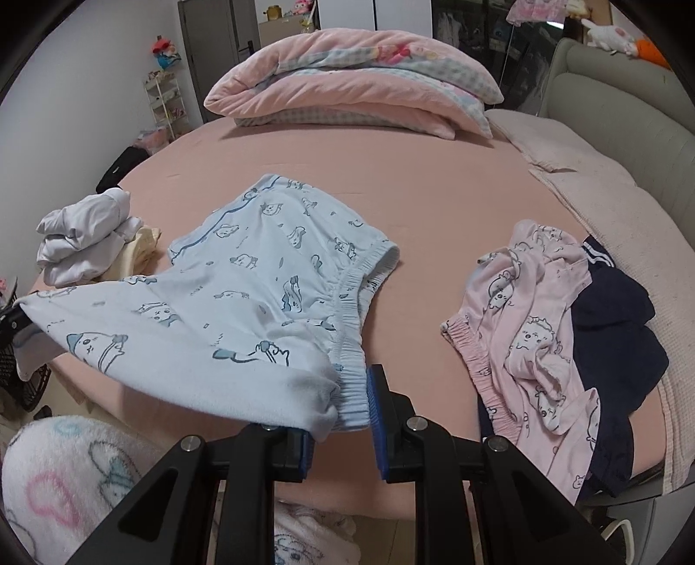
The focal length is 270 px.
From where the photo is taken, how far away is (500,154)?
1.731 feet

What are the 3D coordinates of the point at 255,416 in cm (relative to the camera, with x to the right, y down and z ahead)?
(-3.0, 3.8, 7.9)

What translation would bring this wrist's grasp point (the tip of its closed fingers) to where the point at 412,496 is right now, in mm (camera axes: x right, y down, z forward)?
(47, 108, 24)

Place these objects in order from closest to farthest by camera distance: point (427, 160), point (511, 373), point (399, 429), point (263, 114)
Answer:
point (399, 429), point (511, 373), point (427, 160), point (263, 114)

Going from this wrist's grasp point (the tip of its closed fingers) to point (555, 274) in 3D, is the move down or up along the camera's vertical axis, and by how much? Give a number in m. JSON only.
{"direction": "up", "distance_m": 0.064}

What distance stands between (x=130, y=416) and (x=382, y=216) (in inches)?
15.97

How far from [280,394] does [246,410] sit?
0.045 feet

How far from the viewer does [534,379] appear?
15.3 cm

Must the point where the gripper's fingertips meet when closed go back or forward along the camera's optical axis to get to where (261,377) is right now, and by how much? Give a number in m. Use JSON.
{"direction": "back", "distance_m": 0.037}

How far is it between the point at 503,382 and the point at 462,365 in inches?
1.85

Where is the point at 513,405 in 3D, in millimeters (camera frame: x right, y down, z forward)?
(122, 77, 158)

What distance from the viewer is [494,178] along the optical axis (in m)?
0.44

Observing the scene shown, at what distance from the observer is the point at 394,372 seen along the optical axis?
219 mm

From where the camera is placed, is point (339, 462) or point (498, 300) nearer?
point (339, 462)

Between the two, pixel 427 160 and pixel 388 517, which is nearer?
pixel 388 517

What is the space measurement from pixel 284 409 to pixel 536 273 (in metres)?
0.23

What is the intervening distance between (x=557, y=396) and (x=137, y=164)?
243.3cm

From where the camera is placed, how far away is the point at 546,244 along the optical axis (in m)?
0.24

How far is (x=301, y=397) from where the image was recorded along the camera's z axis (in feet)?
0.29

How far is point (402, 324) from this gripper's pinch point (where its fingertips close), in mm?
131

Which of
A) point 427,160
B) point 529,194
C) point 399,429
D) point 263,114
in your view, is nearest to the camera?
point 399,429

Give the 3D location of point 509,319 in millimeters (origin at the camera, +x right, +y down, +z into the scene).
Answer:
(138, 16, 197)

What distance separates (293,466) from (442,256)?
0.29 metres

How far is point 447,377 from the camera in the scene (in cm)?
21.1

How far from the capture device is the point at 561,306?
184mm

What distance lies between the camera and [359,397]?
11.9 centimetres

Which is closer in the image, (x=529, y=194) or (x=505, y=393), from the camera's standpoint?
(x=505, y=393)
